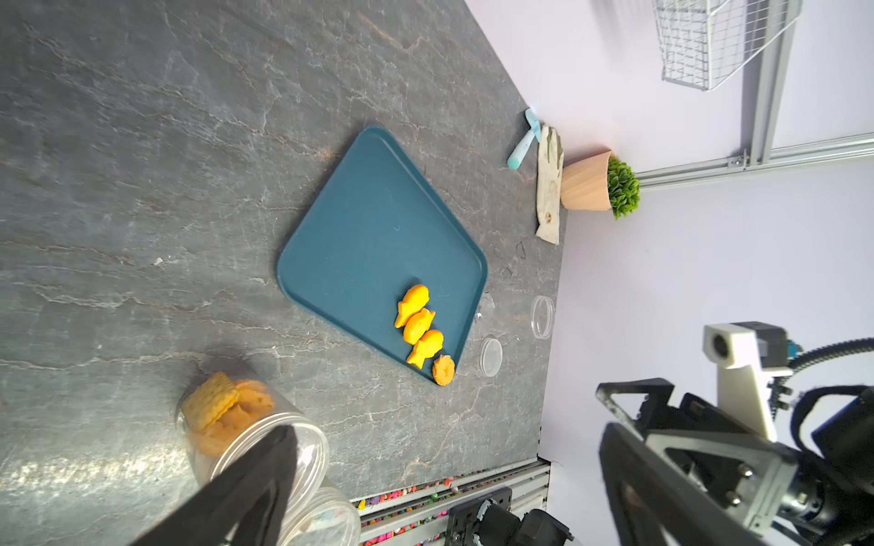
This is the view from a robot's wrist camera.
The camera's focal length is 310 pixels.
Question: Imagine arms parked at each side of the frame. Which arm, right or left, would need to stretch more to reach the jar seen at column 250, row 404?
Answer: Right.

Question: Should a planner that only sees the left half of the picture be able to grasp the jar?
Answer: Yes.

